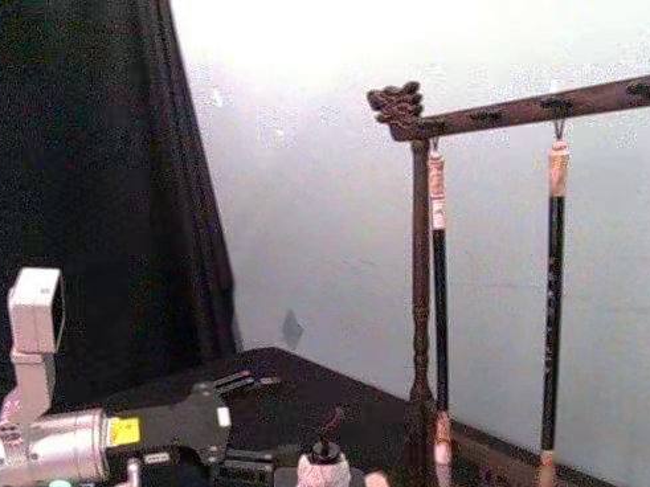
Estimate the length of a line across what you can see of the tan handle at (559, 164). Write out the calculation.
Real size ≈ 2.9 cm
Endpoints: (559, 140), (559, 196)
Size in the image = 196 − 140 = 56 px
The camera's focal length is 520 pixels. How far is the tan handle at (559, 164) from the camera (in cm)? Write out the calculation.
Depth = focal length × real size / size in the image = 520 × 2.9 / 56 = 26.9 cm
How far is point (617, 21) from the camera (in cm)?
39.1
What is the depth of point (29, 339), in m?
0.32
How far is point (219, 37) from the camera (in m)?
0.85
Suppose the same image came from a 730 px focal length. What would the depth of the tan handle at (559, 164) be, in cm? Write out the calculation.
Depth = focal length × real size / size in the image = 730 × 2.9 / 56 = 37.8 cm
